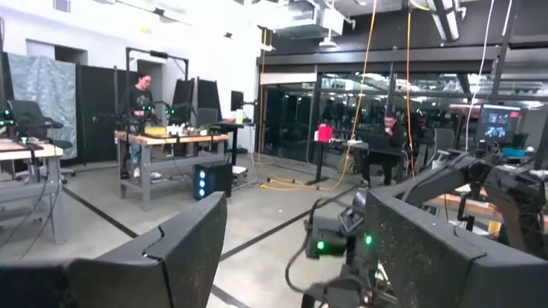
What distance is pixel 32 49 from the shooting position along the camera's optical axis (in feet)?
13.088

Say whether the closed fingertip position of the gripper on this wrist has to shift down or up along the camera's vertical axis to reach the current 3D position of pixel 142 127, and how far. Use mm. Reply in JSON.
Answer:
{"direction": "up", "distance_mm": 374}

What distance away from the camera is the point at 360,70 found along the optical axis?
16.509ft

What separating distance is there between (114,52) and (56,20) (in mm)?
817

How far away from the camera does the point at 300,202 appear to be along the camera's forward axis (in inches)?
161.61

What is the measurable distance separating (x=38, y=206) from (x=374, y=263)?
3.358m

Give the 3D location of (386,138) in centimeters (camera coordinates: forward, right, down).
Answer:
(421.8, 169.1, -28.3)

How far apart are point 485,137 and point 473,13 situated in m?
2.334

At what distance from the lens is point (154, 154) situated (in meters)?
3.352

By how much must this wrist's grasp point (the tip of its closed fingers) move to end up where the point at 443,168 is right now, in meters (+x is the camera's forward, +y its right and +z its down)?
(0.391, 0.294, 0.002)

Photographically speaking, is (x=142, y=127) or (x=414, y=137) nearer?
(x=142, y=127)

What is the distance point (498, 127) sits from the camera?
2591 millimetres

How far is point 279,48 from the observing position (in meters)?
5.787

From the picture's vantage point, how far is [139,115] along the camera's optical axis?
3.360m

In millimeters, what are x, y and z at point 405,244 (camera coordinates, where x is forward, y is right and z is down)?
(81, 38, 26)

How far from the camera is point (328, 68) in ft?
17.578

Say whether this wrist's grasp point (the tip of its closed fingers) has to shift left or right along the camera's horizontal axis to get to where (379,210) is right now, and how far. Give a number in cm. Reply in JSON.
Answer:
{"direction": "right", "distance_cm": 2.6}

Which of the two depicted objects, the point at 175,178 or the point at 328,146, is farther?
the point at 328,146

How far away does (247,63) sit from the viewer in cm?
588.8

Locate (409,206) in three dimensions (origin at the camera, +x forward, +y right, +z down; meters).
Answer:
(0.090, 0.044, 0.016)

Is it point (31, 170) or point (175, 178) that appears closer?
point (31, 170)

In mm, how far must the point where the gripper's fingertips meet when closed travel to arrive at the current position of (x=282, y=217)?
3460

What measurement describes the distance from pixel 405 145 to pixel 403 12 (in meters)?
2.249

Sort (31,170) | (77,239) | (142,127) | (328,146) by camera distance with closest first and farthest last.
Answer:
1. (31,170)
2. (77,239)
3. (142,127)
4. (328,146)

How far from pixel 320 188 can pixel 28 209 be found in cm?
384.3

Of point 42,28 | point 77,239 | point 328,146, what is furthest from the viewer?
point 328,146

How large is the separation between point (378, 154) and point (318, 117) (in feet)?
4.940
